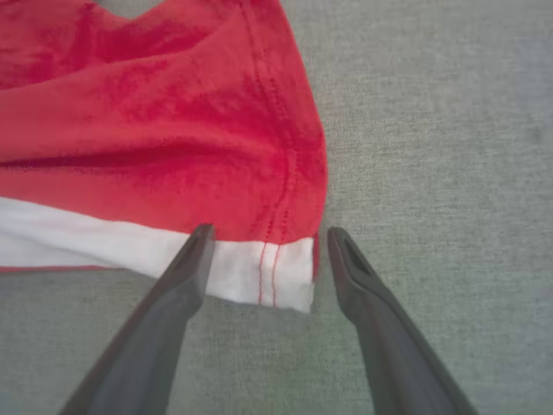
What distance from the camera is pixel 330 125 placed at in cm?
12.3

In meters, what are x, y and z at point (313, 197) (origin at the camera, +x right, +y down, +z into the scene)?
(0.014, -0.004, 0.110)

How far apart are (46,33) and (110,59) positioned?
4.3cm

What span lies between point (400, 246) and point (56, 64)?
0.177 metres

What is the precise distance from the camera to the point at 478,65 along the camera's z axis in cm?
12.2

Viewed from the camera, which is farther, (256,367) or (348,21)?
(348,21)

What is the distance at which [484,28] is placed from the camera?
4.89 inches

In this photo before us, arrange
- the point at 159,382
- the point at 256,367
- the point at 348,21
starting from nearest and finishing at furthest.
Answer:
1. the point at 159,382
2. the point at 256,367
3. the point at 348,21

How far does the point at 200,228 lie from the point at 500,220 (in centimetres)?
10.9

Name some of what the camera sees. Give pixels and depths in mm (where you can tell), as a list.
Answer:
- white band [6,231]
- garment [120,127]: 117 mm

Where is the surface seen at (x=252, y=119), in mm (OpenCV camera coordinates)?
(-10, -36, 115)

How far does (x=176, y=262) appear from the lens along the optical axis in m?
0.087

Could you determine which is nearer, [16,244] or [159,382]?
[159,382]

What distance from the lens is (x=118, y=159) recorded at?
0.390 feet

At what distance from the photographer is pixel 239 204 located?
113mm

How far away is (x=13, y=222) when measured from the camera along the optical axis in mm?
113

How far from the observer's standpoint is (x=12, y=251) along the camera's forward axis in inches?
4.59
